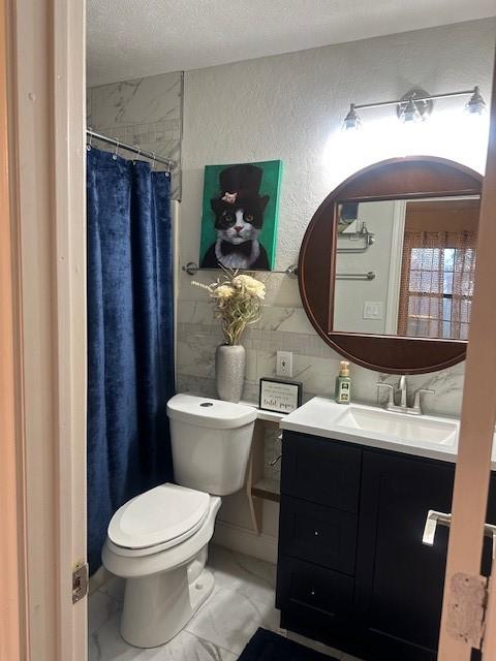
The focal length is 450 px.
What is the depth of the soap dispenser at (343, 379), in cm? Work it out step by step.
Edge pixels: (343, 360), (343, 404)
Physical size ≈ 18.9 cm
Size in the image = 404 − 360 = 44 px
Depth = focal length × physical size ÷ size in the image = 450 × 18.9 ÷ 44 = 193.3 cm
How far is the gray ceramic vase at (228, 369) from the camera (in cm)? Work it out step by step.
Edge pixels: (230, 344), (229, 401)
Physical size ≈ 26.8 cm
Size in the image = √((230 − 229)² + (401 − 344)²) = 57 px
Depth = focal length × physical size ÷ size in the image = 450 × 26.8 ÷ 57 = 211.6 cm
